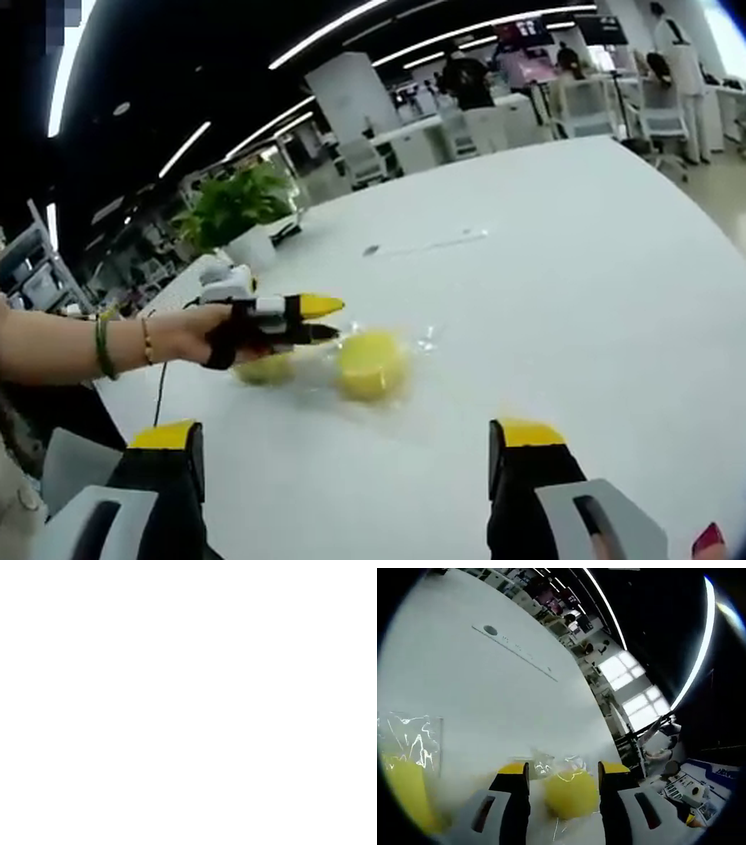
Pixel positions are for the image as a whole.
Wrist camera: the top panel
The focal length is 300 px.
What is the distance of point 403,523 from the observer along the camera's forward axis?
18.3 cm

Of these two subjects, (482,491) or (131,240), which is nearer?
(482,491)

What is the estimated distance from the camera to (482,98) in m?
2.242

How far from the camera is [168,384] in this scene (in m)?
0.534

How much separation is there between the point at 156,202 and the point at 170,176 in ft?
1.805

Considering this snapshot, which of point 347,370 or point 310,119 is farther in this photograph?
point 310,119

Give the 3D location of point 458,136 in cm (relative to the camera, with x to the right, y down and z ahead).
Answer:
(90.3, -146.4, 278.0)

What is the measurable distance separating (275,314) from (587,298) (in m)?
0.365

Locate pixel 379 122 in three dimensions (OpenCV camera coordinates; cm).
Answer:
(18.9, -298.9, 521.0)

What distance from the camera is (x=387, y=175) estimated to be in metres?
3.323

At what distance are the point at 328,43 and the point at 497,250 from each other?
5.694m

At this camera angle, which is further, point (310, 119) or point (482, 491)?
point (310, 119)

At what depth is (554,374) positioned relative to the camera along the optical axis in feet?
0.786

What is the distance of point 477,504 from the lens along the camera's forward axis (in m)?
0.174

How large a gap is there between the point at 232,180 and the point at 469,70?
2407 mm

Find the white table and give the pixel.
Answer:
[629,284]

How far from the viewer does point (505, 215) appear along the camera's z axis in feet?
1.753

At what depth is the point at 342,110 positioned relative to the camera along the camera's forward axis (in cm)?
510.8
